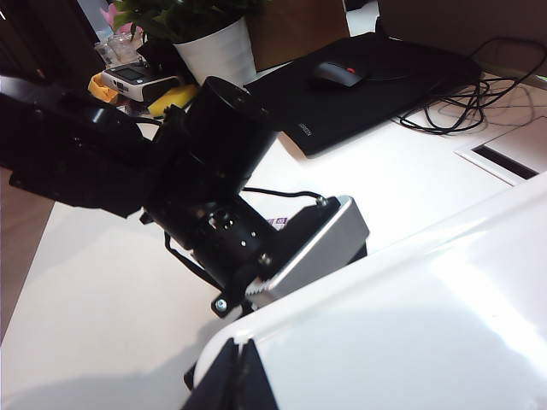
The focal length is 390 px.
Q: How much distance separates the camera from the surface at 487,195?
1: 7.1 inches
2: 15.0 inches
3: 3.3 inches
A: 2: 15.0 inches
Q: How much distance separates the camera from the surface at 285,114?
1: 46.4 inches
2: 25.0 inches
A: 2: 25.0 inches
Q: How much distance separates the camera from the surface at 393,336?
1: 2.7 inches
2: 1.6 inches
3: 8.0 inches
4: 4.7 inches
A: 4: 4.7 inches
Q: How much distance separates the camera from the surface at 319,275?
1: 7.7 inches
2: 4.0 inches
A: 1: 7.7 inches
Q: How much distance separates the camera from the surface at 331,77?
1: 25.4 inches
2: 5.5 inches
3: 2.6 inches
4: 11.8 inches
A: 1: 25.4 inches
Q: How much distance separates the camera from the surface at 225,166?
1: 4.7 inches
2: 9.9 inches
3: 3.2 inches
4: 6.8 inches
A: 2: 9.9 inches
